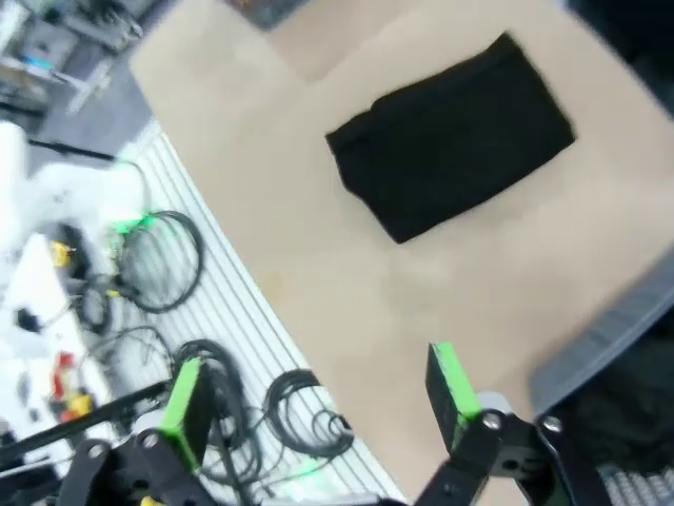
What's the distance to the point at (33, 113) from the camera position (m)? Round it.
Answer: ~2.15 m
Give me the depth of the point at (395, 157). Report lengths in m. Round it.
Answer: ~0.42 m
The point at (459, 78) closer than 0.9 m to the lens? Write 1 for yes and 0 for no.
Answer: 1
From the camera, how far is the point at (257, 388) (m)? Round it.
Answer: ~0.71 m
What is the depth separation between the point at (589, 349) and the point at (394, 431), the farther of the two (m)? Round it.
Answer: ~0.15 m
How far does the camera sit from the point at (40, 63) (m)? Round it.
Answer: ~1.90 m
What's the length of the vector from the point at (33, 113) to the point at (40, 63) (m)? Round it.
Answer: ~0.43 m
